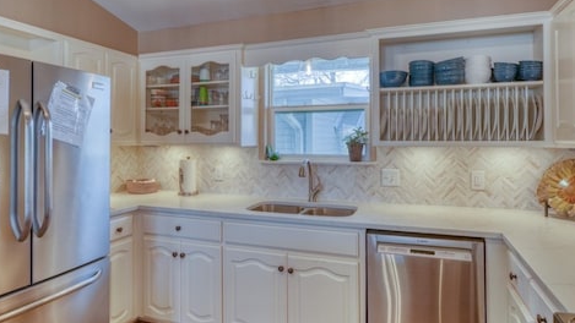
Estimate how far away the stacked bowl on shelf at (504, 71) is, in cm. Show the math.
Edge pixels: (491, 72), (517, 72)
Actual size ≈ 15.8 cm
Size in the image = 517 - 491 = 26 px
Focal length ≈ 350 px
Distance from the camera = focal length × actual size / size in the image = 350 × 15.8 / 26 = 212.7 cm
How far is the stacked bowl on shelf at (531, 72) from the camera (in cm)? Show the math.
Edge pixels: (517, 71), (542, 71)
Actual size ≈ 15.0 cm
Size in the image = 542 - 517 = 25 px
Distance from the camera = focal length × actual size / size in the image = 350 × 15.0 / 25 = 210.0 cm
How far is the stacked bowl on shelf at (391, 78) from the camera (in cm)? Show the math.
Edge pixels: (379, 78), (407, 78)
Actual size ≈ 19.0 cm
Size in the image = 407 - 379 = 28 px
Distance from the camera = focal length × actual size / size in the image = 350 × 19.0 / 28 = 237.5 cm
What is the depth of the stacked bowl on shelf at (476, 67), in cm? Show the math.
Edge pixels: (477, 54), (477, 84)
Actual size ≈ 18.8 cm
Size in the image = 84 - 54 = 30 px
Distance from the camera = focal length × actual size / size in the image = 350 × 18.8 / 30 = 219.3 cm
